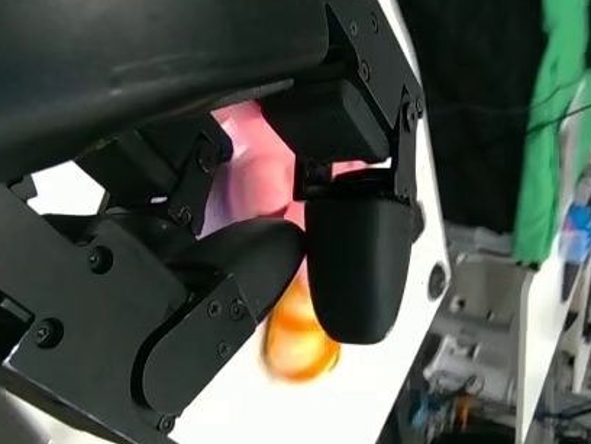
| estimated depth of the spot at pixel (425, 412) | 63.3 inches |
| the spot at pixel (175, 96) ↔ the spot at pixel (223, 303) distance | 1.8 inches |
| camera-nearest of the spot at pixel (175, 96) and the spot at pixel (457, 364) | the spot at pixel (175, 96) |
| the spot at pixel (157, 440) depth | 3.7 inches |
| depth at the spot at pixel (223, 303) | 4.1 inches |
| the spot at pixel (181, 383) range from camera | 3.8 inches |
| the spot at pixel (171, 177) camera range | 4.9 inches |
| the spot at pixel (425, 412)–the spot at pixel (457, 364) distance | 43.2 inches |
